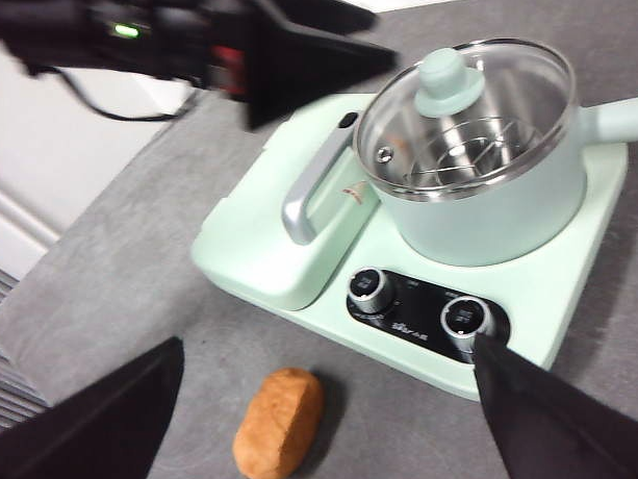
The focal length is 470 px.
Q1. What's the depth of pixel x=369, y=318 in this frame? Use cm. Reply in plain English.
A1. The picture puts pixel x=369, y=318 at a depth of 37.2 cm.

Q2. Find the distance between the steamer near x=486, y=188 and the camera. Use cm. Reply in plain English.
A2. The steamer near x=486, y=188 appears at a camera distance of 29.6 cm.

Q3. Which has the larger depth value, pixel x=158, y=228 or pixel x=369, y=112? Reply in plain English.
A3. Of pixel x=158, y=228 and pixel x=369, y=112, the more remote from the camera is pixel x=158, y=228.

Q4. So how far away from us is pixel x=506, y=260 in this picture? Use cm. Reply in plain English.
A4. Along the camera's viewing axis, pixel x=506, y=260 is 35.0 cm out.

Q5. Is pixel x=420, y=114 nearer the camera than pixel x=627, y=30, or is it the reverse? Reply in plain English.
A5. Measured from the camera, the closer of pixel x=420, y=114 and pixel x=627, y=30 is pixel x=420, y=114.

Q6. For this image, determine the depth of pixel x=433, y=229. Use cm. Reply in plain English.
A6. Along the camera's viewing axis, pixel x=433, y=229 is 34.2 cm out.

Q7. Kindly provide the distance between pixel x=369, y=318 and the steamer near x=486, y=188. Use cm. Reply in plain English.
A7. The 3D distance between pixel x=369, y=318 and the steamer near x=486, y=188 comes to 13.8 cm.

